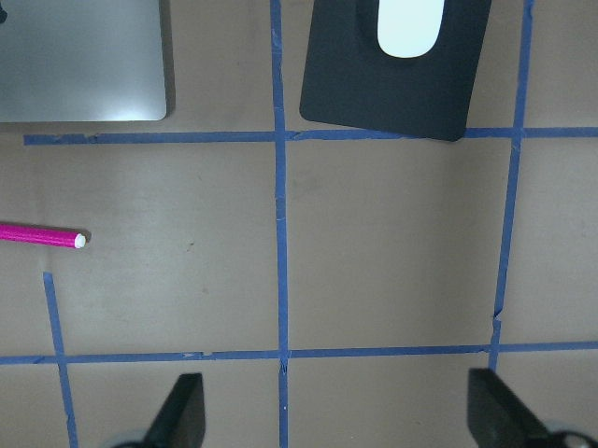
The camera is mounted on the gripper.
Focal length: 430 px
From the wrist cam's point of view, where is the mouse seen at x=409, y=28 relative to the gripper's aim, horizontally and vertically?
=> About 3.4 inches to the right and 8.3 inches up.
Checking: how far is the mouse seen at x=409, y=28 from my camera right now?
=> I'd estimate 15.7 inches.
